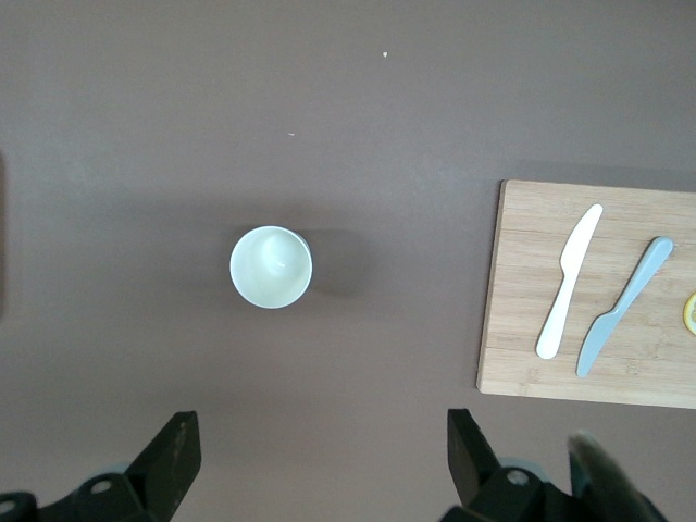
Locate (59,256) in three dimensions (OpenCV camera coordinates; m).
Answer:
(-0.328, -0.007, 0.469)

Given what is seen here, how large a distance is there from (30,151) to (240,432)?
39.0cm

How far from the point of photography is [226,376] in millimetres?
485

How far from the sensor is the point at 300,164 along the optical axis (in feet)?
1.474

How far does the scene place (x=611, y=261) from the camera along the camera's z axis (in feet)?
1.456

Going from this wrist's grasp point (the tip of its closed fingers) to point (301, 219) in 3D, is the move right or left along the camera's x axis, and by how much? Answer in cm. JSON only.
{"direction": "left", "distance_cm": 4.2}

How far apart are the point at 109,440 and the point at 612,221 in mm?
622

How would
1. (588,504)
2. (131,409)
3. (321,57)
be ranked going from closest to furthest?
(588,504) → (321,57) → (131,409)

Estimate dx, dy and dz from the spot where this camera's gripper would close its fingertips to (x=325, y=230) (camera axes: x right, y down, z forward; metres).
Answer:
(-0.016, -0.095, 0.295)

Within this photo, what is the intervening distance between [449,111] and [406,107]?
0.150 feet

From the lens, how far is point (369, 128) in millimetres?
442

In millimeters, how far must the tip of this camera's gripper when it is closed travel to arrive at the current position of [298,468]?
386

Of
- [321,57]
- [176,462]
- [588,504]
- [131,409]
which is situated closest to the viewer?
[588,504]

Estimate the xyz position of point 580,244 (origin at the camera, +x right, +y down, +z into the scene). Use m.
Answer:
(0.242, -0.020, 0.440)

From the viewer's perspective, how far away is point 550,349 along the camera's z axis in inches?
18.07

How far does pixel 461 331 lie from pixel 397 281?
0.092 m

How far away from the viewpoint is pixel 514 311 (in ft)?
1.491

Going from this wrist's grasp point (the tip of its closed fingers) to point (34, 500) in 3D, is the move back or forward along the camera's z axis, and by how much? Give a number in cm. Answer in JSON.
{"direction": "back", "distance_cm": 6.1}

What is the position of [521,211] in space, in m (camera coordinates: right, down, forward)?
(0.178, -0.053, 0.438)

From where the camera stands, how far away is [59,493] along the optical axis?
1.671 feet

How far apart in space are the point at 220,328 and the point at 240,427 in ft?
0.400

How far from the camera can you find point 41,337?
48.2cm

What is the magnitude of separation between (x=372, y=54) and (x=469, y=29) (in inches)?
3.99

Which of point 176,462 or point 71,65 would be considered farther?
point 71,65

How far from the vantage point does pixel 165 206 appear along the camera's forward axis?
458 mm

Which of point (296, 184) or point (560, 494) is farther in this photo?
point (296, 184)

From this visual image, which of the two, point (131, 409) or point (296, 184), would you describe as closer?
point (296, 184)
